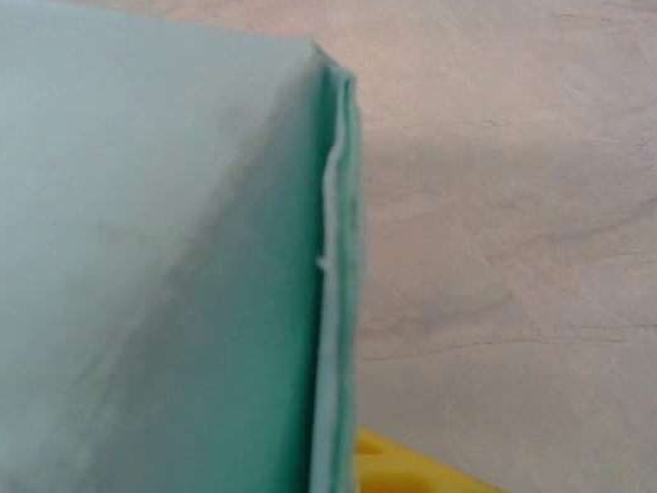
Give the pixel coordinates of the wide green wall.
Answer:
(105,254)

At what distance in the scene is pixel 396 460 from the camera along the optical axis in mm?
74

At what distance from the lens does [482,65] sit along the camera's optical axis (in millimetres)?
321

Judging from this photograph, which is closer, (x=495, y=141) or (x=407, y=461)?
(x=407, y=461)

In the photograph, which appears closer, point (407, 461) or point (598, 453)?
point (407, 461)

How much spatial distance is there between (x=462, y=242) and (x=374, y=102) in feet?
0.39

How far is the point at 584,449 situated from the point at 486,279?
0.08 metres

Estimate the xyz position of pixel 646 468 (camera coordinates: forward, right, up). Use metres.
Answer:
(0.181, 0.116, -0.082)

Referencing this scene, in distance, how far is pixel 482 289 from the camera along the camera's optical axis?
232 millimetres

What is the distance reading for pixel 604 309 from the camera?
0.22m

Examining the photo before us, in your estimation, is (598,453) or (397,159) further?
(397,159)

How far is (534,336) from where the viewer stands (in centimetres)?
21.5

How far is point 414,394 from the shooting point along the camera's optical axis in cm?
20.8

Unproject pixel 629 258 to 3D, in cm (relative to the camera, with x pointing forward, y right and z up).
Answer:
(23.0, 13.7, -0.6)

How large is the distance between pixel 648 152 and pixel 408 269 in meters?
0.14

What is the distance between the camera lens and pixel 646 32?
12.35 inches

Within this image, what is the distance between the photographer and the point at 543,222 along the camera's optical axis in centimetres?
24.7

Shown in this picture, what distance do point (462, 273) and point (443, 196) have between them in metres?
0.05
